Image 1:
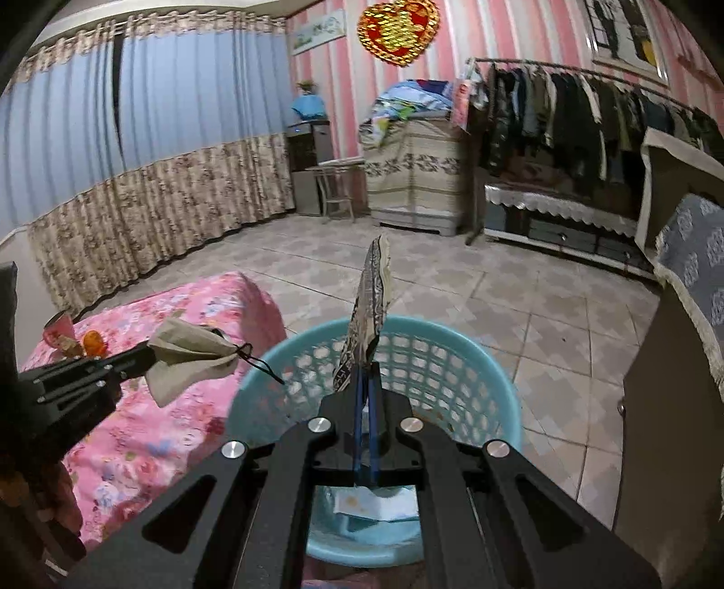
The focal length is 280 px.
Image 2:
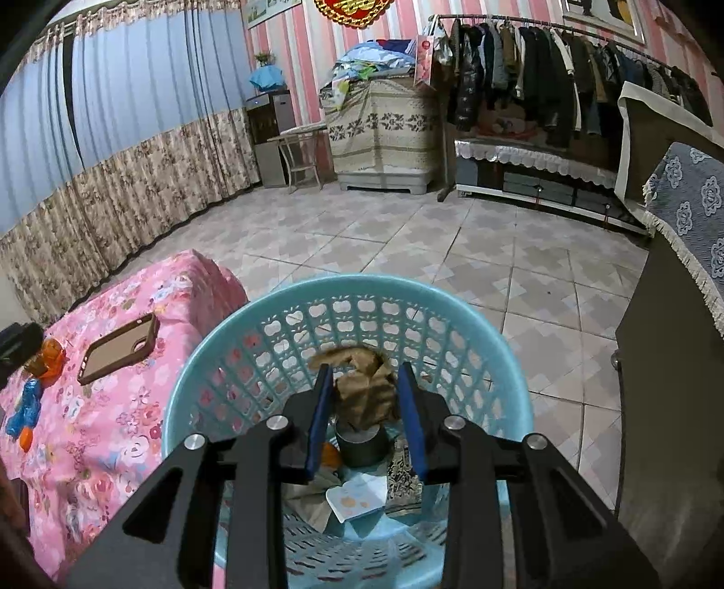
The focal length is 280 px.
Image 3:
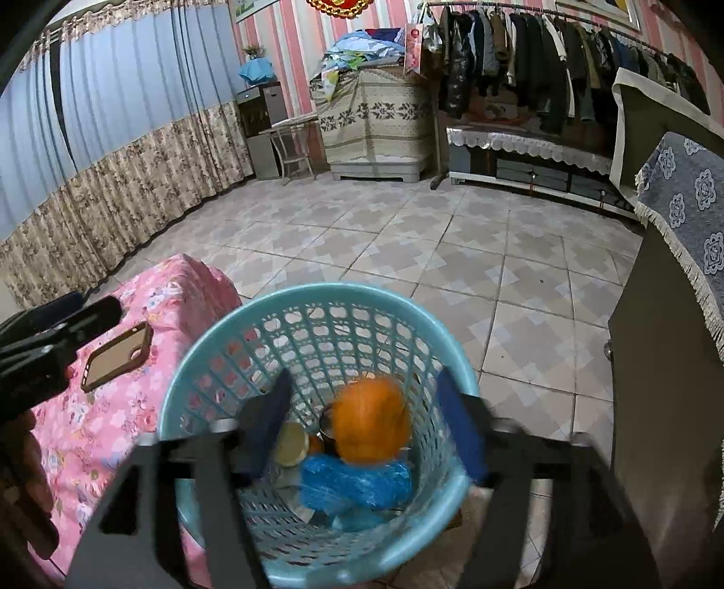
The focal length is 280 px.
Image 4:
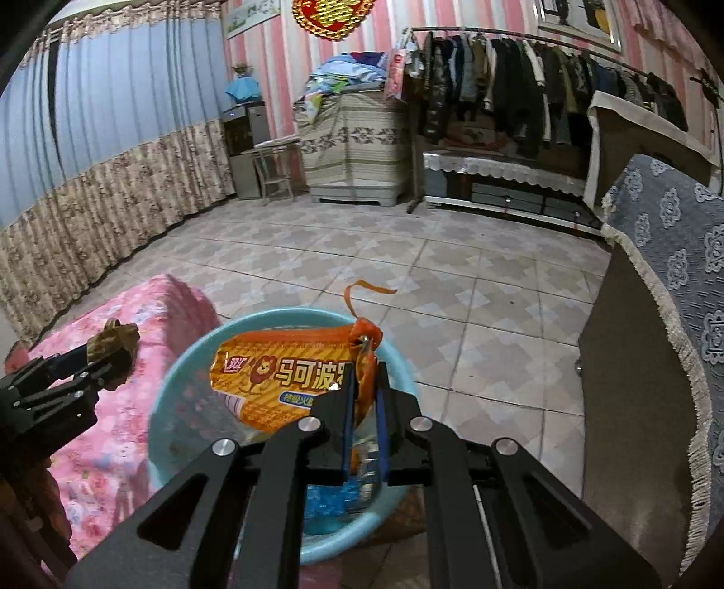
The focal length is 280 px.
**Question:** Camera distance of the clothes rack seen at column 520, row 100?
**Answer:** It's about 1.08 m away.

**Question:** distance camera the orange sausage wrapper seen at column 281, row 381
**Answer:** 0.15 m or so.

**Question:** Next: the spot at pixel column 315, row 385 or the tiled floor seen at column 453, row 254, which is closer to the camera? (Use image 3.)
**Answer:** The spot at pixel column 315, row 385, it seems.

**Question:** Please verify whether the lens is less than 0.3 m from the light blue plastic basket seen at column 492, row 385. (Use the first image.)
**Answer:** Yes

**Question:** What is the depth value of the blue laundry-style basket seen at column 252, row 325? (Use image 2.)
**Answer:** It's about 0.23 m away.

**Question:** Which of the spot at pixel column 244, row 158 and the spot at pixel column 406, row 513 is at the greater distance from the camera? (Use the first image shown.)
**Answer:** The spot at pixel column 244, row 158, by depth.

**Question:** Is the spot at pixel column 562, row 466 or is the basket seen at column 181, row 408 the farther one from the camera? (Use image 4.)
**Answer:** My answer is the spot at pixel column 562, row 466.

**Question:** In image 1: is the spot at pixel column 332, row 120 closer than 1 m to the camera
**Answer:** No

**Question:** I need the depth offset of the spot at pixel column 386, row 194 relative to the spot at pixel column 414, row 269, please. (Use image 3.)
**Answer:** The spot at pixel column 386, row 194 is 0.63 m farther back.

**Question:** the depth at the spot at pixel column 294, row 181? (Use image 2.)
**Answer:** It's about 2.50 m away.

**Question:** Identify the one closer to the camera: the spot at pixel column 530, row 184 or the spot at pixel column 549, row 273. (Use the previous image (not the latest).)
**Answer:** The spot at pixel column 549, row 273 is in front.

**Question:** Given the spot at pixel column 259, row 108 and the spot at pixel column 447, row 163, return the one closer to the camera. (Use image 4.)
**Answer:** It's the spot at pixel column 447, row 163.

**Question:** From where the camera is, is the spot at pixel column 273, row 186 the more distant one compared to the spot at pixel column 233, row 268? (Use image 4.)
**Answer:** Yes

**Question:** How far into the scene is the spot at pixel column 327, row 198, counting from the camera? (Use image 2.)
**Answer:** Approximately 2.03 m.

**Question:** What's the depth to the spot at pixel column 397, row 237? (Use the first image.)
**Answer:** 2.01 m or so.

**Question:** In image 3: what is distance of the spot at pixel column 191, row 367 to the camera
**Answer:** Estimated at 0.21 m.

